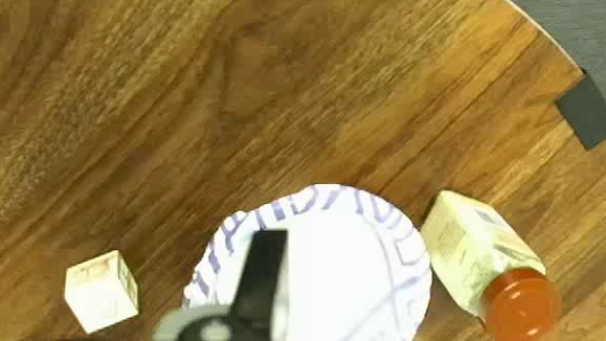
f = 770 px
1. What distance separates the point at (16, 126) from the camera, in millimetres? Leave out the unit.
412
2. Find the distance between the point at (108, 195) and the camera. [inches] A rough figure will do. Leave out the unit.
17
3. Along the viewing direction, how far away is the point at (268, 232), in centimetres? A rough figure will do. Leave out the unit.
15
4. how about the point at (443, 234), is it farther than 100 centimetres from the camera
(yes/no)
no
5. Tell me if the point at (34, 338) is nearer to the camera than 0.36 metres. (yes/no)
no
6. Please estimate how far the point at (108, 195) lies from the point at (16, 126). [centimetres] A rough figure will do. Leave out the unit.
6
